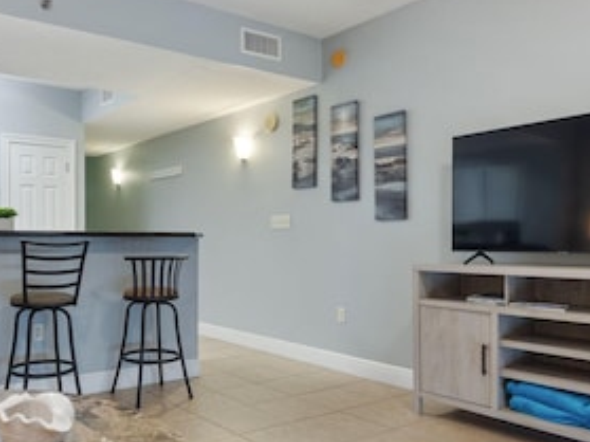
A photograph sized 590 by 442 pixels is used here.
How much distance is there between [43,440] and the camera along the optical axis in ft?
4.33

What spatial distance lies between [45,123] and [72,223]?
1.18 metres

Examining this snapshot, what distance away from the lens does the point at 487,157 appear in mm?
3574

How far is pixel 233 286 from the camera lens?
5.66 m

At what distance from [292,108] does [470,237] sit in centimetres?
211

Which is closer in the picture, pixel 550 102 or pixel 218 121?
pixel 550 102

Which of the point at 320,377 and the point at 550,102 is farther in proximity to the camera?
the point at 320,377

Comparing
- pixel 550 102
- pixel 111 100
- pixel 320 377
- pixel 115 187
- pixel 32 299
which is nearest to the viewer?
pixel 32 299

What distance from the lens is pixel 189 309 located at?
4180 mm

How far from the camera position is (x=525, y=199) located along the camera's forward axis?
11.1 feet

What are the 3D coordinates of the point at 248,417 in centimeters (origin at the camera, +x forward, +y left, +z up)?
(328, 30, -118)

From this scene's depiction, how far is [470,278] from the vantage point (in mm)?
3830

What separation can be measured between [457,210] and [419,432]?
4.45ft

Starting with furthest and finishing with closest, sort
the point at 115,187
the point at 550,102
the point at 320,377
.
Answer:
the point at 115,187
the point at 320,377
the point at 550,102

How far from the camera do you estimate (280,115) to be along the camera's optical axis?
17.0ft

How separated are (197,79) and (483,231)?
8.01 feet

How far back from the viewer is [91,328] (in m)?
3.62

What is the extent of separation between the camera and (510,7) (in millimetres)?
3796

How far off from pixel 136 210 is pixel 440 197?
4.45m

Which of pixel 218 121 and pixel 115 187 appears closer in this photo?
pixel 218 121

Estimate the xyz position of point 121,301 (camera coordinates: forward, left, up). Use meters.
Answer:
(3.77, 1.25, -0.58)

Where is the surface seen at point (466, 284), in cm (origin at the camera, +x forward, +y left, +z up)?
(383, -104, -42)

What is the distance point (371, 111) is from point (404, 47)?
0.49 metres
